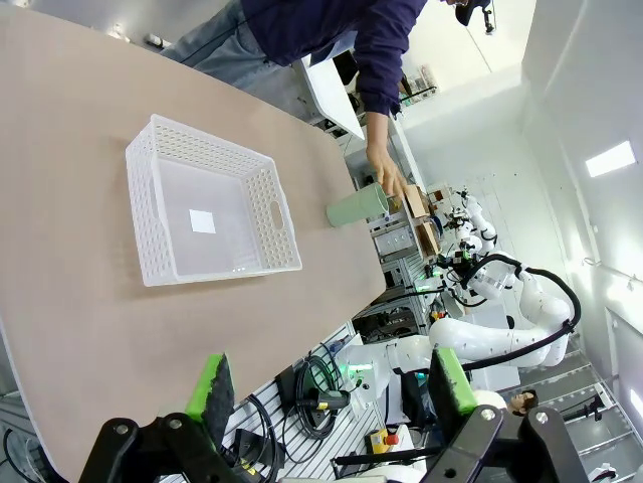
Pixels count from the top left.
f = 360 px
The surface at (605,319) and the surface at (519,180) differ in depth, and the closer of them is the surface at (605,319).
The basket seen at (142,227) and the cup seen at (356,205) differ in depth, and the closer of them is the basket.
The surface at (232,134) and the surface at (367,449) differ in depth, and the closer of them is the surface at (232,134).
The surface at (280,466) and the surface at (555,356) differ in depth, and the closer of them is the surface at (280,466).
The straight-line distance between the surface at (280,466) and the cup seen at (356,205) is 0.66 m.
